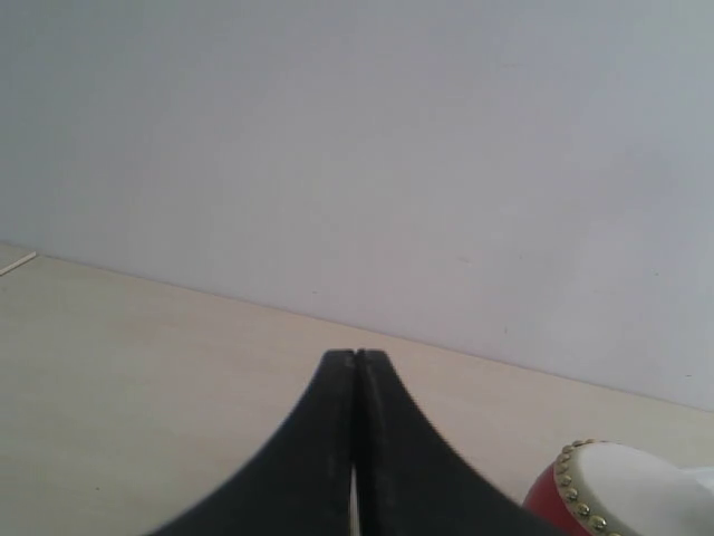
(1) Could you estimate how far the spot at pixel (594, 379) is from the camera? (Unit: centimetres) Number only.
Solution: 71.7
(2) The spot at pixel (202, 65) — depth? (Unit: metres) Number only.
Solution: 0.598
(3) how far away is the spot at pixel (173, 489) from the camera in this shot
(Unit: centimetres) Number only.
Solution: 40.1
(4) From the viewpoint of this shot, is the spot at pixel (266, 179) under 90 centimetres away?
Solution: Yes.
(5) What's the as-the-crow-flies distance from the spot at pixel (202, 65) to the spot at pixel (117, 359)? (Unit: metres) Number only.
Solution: 0.317
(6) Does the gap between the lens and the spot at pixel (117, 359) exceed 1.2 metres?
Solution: No.
